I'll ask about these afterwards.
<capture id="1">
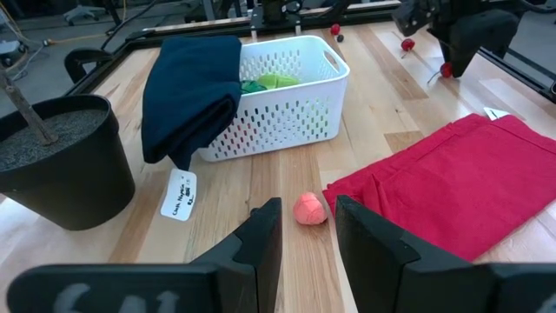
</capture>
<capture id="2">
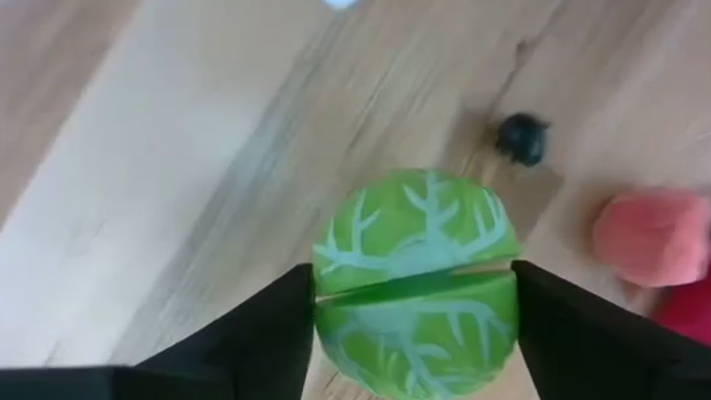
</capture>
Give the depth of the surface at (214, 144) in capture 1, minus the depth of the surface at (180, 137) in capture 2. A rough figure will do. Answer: 196 mm.
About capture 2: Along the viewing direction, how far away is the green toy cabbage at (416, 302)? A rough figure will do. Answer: 86 mm.
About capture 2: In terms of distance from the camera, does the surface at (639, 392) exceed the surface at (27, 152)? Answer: No.
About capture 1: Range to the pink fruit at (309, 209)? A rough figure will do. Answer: 255 mm.
